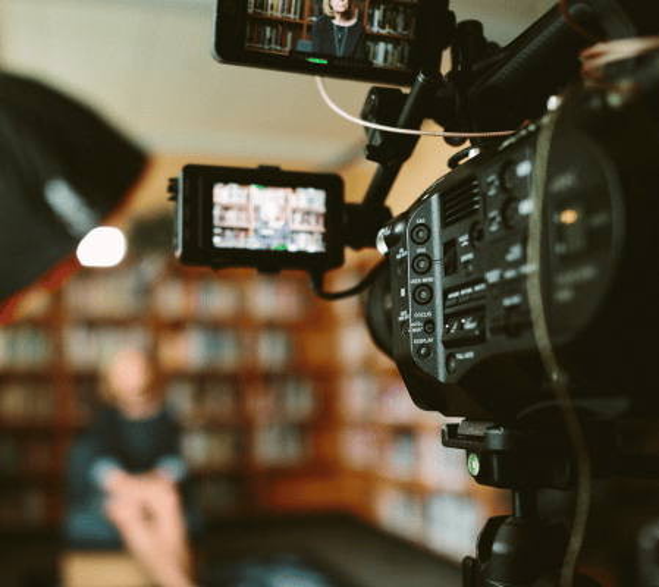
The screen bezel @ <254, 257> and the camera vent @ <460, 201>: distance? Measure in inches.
9.3in

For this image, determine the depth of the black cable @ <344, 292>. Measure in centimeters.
83.3cm

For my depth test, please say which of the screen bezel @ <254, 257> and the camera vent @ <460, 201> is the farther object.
the screen bezel

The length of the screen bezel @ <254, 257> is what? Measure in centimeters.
14.6cm

